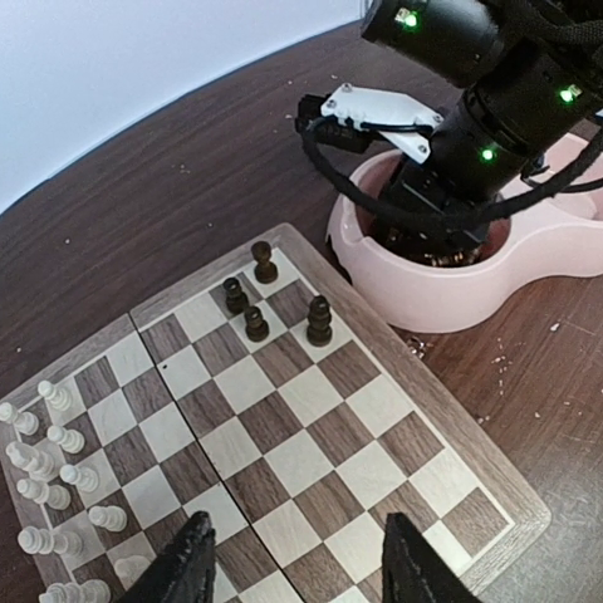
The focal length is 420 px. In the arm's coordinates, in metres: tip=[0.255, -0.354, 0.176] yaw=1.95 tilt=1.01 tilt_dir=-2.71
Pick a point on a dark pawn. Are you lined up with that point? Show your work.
Dark pawn: at (265, 270)
Spot straight below the gripper: (318, 549)
Offset right in the image ≈ -0.034 m
Offset up in the image ≈ 0.180 m
Image right, in the arm's axes = (cos(yaw), sin(yaw)) = (cos(1.95), sin(1.95)) = (-0.370, 0.929)
Image up, in the arm's axes = (-sin(yaw), cos(yaw)) = (-0.929, -0.370)
Move = offset right × image right + offset up × image up = -0.034 × (-0.370, 0.929) + 0.180 × (-0.929, -0.370) = (-0.155, -0.098) m
New position = tip + move = (0.255, -0.354) + (-0.155, -0.098) = (0.100, -0.452) m
Length of the move = √((-0.155)² + (-0.098)²) = 0.183 m
Lined up (within 0.02 m)? 0.183 ≥ 0.02, so no
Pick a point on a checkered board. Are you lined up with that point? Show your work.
Checkered board: at (290, 439)
Spot straight below the gripper: (318, 549)
Offset right in the image ≈ -0.016 m
Offset up in the image ≈ 0.065 m
Image right, in the arm's axes = (cos(yaw), sin(yaw)) = (cos(1.95), sin(1.95)) = (-0.370, 0.929)
Image up, in the arm's axes = (-sin(yaw), cos(yaw)) = (-0.929, -0.370)
Move = offset right × image right + offset up × image up = -0.016 × (-0.370, 0.929) + 0.065 × (-0.929, -0.370) = (-0.054, -0.039) m
New position = tip + move = (0.255, -0.354) + (-0.054, -0.039) = (0.201, -0.393) m
Length of the move = √((-0.054)² + (-0.039)²) = 0.067 m
Lined up (within 0.02 m)? 0.067 ≥ 0.02, so no
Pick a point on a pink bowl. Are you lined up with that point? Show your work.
Pink bowl: at (573, 235)
Spot straight below the gripper: (318, 549)
Offset right in the image ≈ 0.206 m
Offset up in the image ≈ 0.200 m
Image right, in the arm's axes = (cos(yaw), sin(yaw)) = (cos(1.95), sin(1.95)) = (-0.370, 0.929)
Image up, in the arm's axes = (-sin(yaw), cos(yaw)) = (-0.929, -0.370)
Move = offset right × image right + offset up × image up = 0.206 × (-0.370, 0.929) + 0.200 × (-0.929, -0.370) = (-0.262, 0.117) m
New position = tip + move = (0.255, -0.354) + (-0.262, 0.117) = (-0.007, -0.237) m
Length of the move = √((-0.262)² + 0.117²) = 0.287 m
Lined up (within 0.02 m)? 0.287 ≥ 0.02, so no
